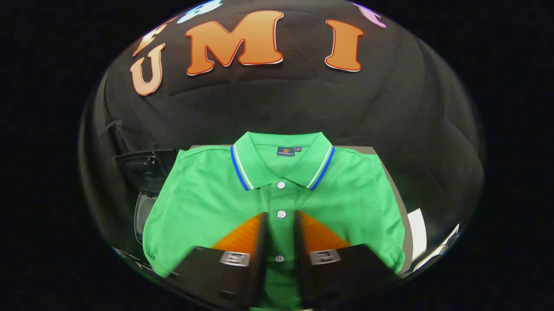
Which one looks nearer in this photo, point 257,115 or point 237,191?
point 237,191

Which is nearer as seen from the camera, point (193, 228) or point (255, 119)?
point (193, 228)

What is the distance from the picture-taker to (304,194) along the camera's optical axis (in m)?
0.174

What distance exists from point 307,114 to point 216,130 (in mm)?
440

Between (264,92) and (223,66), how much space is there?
0.218m

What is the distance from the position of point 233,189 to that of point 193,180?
0.232ft

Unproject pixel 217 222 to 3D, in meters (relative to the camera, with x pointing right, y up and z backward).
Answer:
(-0.075, -0.088, -0.137)

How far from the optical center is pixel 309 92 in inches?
19.57

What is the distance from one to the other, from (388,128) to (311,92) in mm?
530

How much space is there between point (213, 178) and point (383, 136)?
2.864 feet

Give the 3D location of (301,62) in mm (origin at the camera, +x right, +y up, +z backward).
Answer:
(78, 412, -397)

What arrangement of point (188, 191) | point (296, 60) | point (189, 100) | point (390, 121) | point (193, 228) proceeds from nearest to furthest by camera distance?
1. point (193, 228)
2. point (188, 191)
3. point (296, 60)
4. point (189, 100)
5. point (390, 121)

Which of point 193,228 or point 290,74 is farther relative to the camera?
point 290,74

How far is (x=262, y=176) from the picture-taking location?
0.189 metres

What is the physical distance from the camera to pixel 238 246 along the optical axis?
0.078 meters

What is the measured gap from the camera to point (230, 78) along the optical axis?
1.424 feet

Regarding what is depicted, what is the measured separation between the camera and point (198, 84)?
16.93 inches

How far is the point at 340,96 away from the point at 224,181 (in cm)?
57.6

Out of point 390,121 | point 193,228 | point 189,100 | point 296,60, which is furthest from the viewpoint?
point 390,121

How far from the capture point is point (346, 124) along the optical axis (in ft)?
2.007

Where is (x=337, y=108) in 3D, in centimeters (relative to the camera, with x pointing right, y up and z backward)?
(25.3, 25.4, -54.7)

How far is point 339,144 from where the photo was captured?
707 millimetres

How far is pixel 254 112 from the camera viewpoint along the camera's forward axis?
0.562 m
